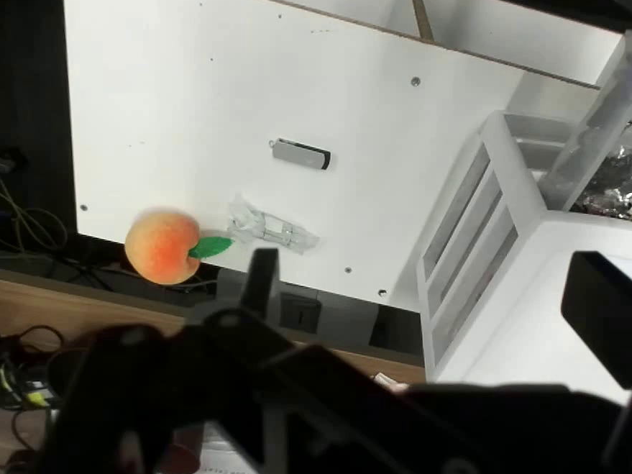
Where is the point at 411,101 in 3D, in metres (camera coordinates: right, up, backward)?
(0.085, 0.121, -0.472)

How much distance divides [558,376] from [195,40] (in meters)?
0.41

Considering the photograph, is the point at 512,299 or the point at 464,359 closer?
the point at 512,299

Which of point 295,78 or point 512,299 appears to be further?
point 295,78

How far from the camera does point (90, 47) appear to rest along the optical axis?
472mm

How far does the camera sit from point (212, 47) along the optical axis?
46.1cm

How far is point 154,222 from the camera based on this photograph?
532 mm

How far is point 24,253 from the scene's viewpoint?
5.436ft

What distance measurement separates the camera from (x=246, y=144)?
0.51m

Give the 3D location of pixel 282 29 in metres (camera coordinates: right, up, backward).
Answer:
(-0.028, 0.174, -0.446)

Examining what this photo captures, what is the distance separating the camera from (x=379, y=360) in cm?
79.8

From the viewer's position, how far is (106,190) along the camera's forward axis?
1.836ft

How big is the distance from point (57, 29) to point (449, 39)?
965 millimetres

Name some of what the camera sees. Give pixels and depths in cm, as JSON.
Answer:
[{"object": "peach", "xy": [162, 247], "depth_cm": 51.8}, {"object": "silver-and-black USB flash drive", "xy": [302, 155], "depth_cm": 50.9}]

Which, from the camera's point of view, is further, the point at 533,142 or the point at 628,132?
the point at 533,142

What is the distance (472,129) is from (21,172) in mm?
1403

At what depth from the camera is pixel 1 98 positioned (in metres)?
1.37

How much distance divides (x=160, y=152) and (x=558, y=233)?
372mm
